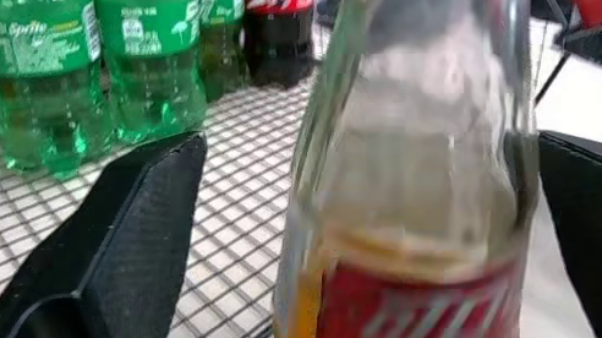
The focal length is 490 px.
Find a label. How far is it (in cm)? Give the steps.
Pixel: (59, 42)
Edge pixels: (32, 20), (37, 76)
Size in the image = sqrt((37 - 32)^2 + (76 - 20)^2) = 56 px
Actual size ≈ 3.0 cm
Distance from the camera = focal length * actual size / size in the image = 490 * 3.0 / 56 = 26.2 cm
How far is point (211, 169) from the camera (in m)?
0.300
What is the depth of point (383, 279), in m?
0.084
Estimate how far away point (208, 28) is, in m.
0.359
